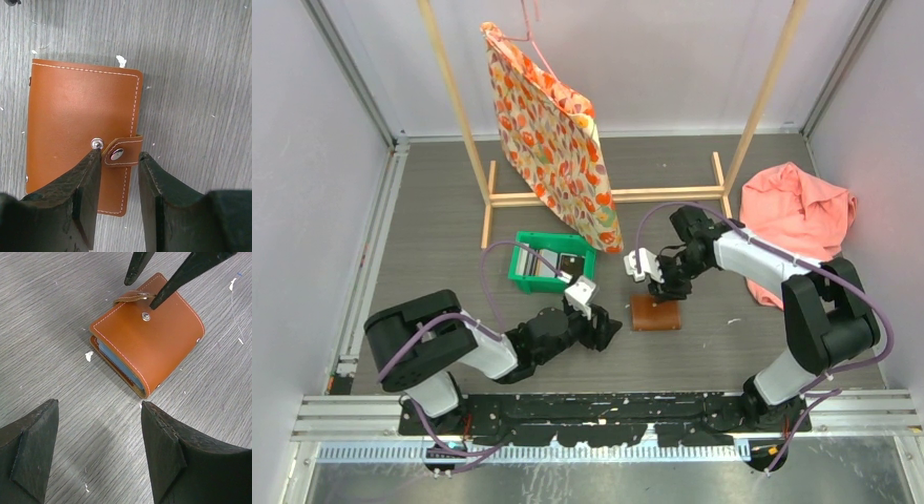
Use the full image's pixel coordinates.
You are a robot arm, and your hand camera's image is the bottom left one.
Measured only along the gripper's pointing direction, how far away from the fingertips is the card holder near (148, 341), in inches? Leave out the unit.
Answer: 3
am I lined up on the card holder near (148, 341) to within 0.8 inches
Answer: no
